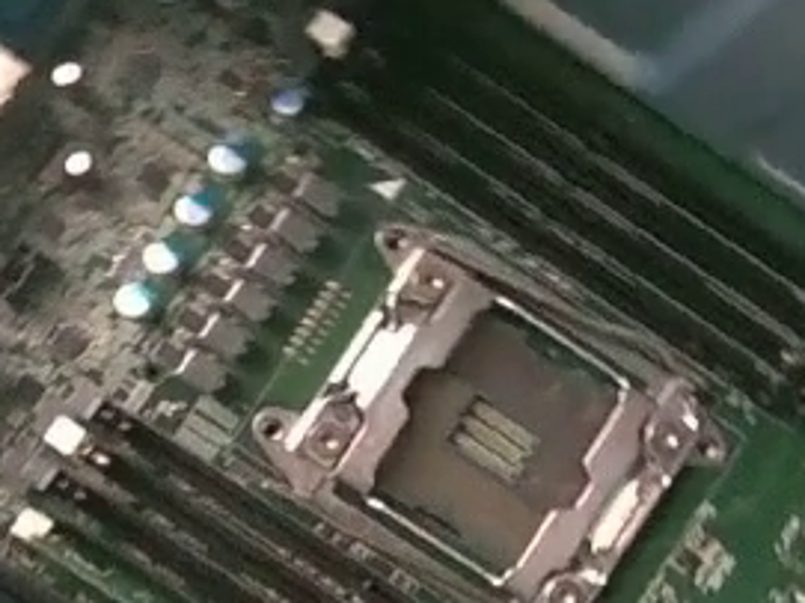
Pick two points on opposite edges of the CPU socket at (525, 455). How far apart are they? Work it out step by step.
True size ≈ 8.5 cm
Edges: (347, 351), (644, 525)
Size in pixels = √((644 − 347)² + (525 − 351)²) = 344 px
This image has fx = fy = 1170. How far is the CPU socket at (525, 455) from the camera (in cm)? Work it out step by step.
Depth = focal length × true size ÷ size in pixels = 1170 × 8.5 ÷ 344 = 28.9 cm
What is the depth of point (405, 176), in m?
0.29
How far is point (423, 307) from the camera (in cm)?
28.8
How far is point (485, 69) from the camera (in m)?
0.29
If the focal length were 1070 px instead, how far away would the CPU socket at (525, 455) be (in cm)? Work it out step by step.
Depth = focal length × true size ÷ size in pixels = 1070 × 8.5 ÷ 344 = 26.4 cm
